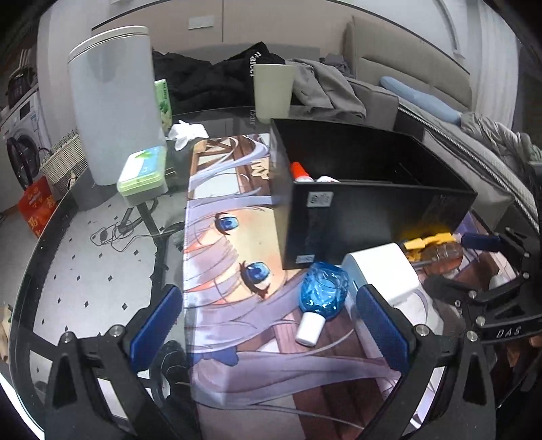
(1) Point to a pale cup, then give the depth in inches.
Solution: 273,88, 13 in
(2) Give a pixel on the black box, and its distance along the optical axis in inches.
Solution: 373,203, 4 in
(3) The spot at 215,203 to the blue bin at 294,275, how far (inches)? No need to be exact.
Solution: Not in the image
(4) Locate a tall white bin with one point.
Solution: 115,112
